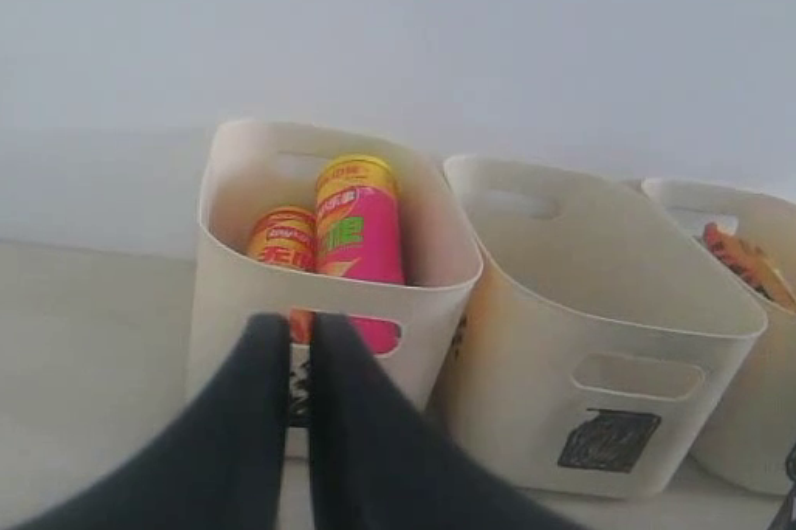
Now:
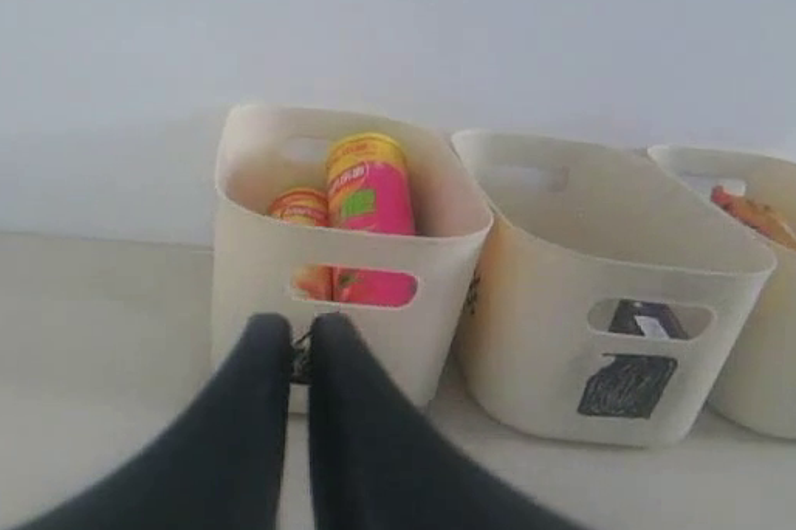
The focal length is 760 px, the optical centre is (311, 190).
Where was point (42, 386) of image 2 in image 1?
[12, 413]
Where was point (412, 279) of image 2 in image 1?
[397, 327]
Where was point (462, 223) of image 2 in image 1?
[450, 269]
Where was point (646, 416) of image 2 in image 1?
[626, 470]
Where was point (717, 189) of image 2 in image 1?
[710, 227]
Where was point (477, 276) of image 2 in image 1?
[463, 321]
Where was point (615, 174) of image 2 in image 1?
[608, 208]
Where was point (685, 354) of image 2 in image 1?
[669, 411]
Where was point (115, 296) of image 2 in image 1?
[92, 313]
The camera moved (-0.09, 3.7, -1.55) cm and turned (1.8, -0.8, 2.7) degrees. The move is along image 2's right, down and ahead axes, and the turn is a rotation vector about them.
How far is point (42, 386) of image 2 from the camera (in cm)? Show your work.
In image 1: (12, 413)
Lens distortion: small
With the camera's turn undone = (12, 413) rotated by (-1.8, 0.8, -2.7) degrees = (33, 452)
Shift in y = 452 - 386 = 66 px
Pixels from centre = 452 - 190 = 262 px
Depth = (focal length * move down - pixels from centre * move ahead) / shift = (760 * 3.7 - 262 * (-1.55)) / 66 = (2812 - (-406.1)) / 66 = 3218.1 / 66 = 48.8 cm
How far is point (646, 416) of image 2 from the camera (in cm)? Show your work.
In image 1: (626, 470)
Lens distortion: small
With the camera's turn undone = (626, 470) rotated by (-1.8, 0.8, -2.7) degrees = (656, 483)
Shift in y = 483 - 416 = 67 px
Pixels from centre = 483 - 190 = 293 px
Depth = (focal length * move down - pixels from centre * move ahead) / shift = (760 * 3.7 - 293 * (-1.55)) / 67 = (2812 - (-454.15)) / 67 = 3266.15 / 67 = 48.7 cm
